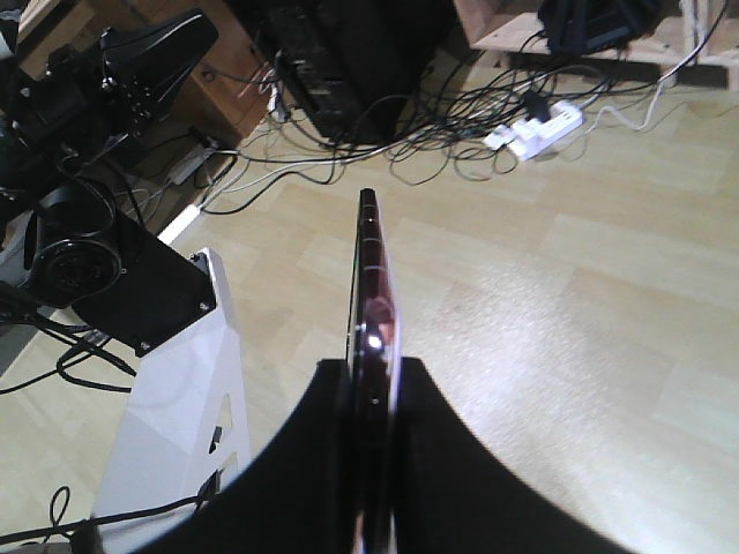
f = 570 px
further back: the phone at (372,278) or the power strip at (537,129) ... The power strip
lens-to-surface at (482,244) distance ... 5 feet
true distance the phone at (372,278) to the surface at (550,433) ... 4 feet
camera proximity the surface at (87,323) vs the surface at (424,179) ... The surface at (87,323)
direct distance the surface at (659,346)–the power strip at (537,129) ... 2 feet
the surface at (550,433) range from camera ... 4 feet
